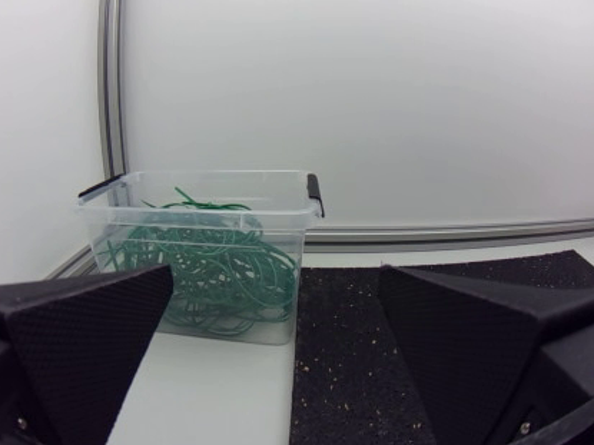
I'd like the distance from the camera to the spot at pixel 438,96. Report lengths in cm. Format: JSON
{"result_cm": 55.3}

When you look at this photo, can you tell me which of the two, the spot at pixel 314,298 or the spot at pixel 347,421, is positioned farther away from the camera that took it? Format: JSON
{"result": "spot at pixel 314,298"}

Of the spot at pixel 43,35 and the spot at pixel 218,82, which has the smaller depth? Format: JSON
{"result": "spot at pixel 43,35"}

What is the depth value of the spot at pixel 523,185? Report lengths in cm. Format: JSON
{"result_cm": 61.1}

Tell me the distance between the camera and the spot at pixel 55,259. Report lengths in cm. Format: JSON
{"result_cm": 41.8}

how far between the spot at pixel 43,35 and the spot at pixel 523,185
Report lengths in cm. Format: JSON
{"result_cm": 97.7}

